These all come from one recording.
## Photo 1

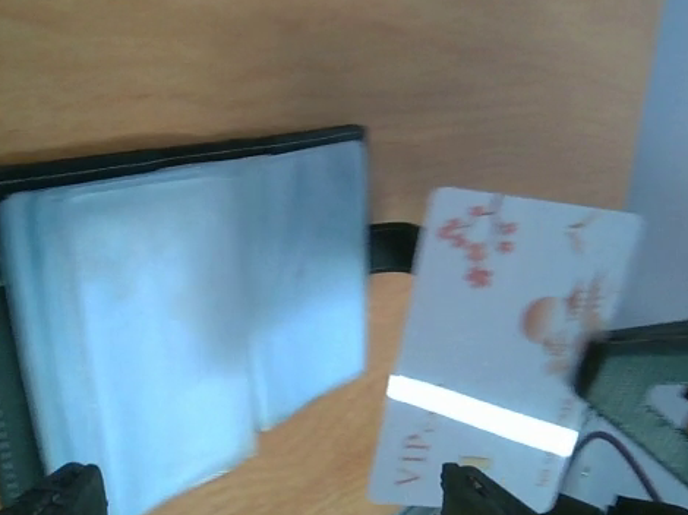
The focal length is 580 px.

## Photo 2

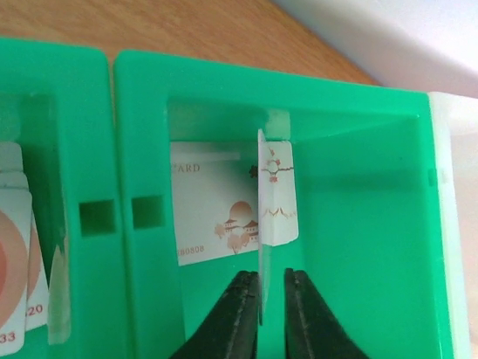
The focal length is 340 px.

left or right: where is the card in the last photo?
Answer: left
